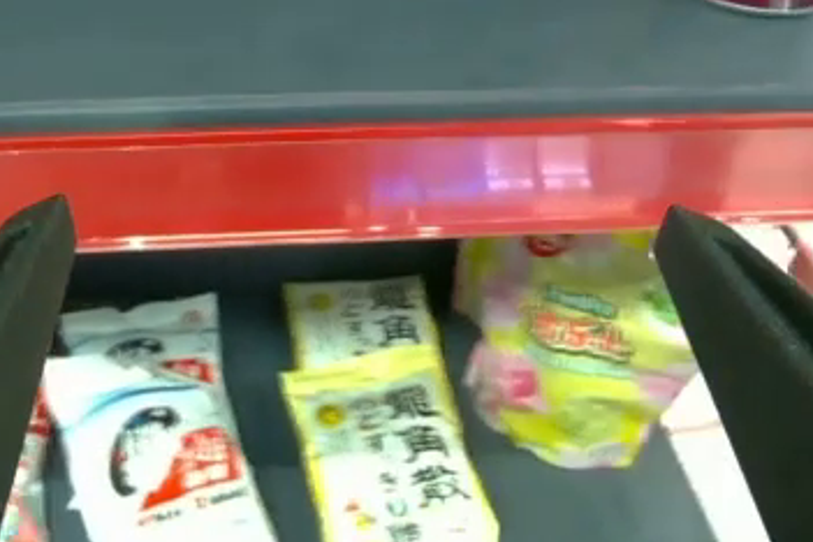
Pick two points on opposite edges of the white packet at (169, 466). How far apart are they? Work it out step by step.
True size: about 12.4 cm
Edge pixels: (75, 502), (235, 441)
Size in the image = sqrt((235 - 75)^2 + (502 - 441)^2) = 171 px
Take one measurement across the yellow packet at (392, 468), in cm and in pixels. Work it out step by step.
True size: about 12.2 cm
Edge pixels: (311, 488), (464, 451)
Size in the image = sqrt((464 - 311)^2 + (488 - 451)^2) = 157 px
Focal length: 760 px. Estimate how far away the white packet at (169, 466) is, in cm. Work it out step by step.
Distance from the camera = focal length * true size / size in the image = 760 * 12.4 / 171 = 55.1 cm
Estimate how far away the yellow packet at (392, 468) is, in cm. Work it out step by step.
Distance from the camera = focal length * true size / size in the image = 760 * 12.2 / 157 = 59.1 cm
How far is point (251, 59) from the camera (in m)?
0.267
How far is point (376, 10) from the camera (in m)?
0.296
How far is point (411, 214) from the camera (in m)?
0.251
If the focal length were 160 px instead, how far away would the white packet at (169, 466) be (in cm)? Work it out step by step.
Distance from the camera = focal length * true size / size in the image = 160 * 12.4 / 171 = 11.6 cm
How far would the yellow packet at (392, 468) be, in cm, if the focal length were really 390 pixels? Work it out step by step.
Distance from the camera = focal length * true size / size in the image = 390 * 12.2 / 157 = 30.3 cm
